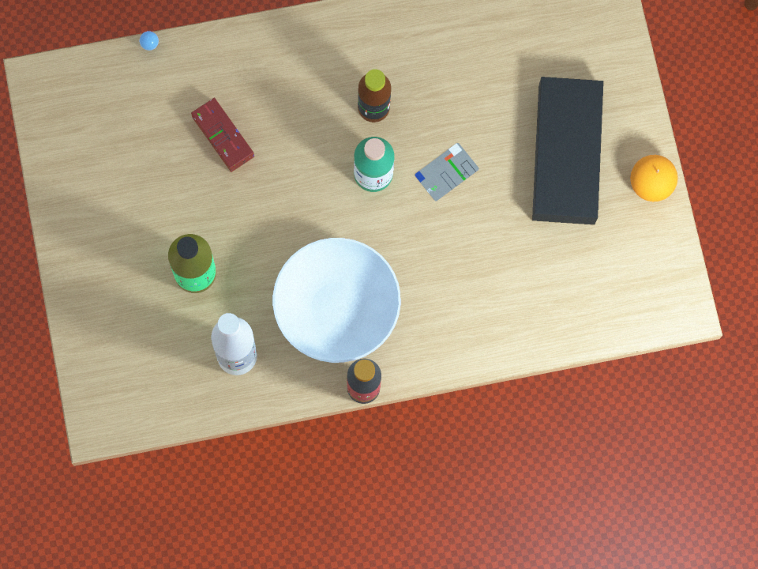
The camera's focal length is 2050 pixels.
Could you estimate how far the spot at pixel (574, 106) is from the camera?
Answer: Around 3.13 metres
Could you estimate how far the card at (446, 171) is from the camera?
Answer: Around 3.14 metres
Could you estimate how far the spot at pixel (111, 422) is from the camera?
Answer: Around 3.05 metres
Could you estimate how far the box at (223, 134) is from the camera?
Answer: Around 3.12 metres
